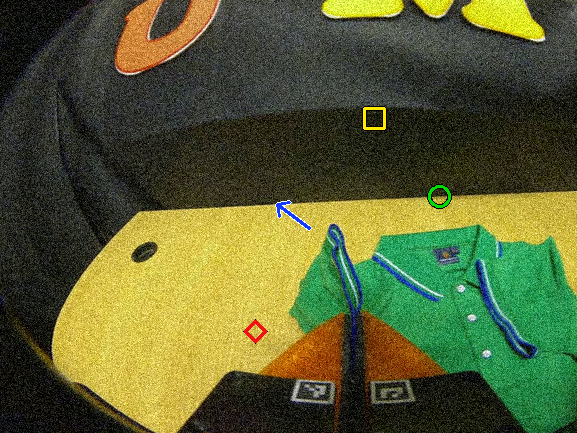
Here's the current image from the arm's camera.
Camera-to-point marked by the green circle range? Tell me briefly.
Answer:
Roughly 12.8 inches.
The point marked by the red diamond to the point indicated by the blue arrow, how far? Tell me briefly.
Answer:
I'd say 9.4 inches.
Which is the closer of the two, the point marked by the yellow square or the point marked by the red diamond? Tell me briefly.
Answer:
Should be the point marked by the red diamond.
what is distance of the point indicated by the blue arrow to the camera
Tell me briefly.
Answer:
Estimated at 15.3 inches.
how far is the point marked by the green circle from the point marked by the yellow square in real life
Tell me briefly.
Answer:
My estimate is 7.7 inches.
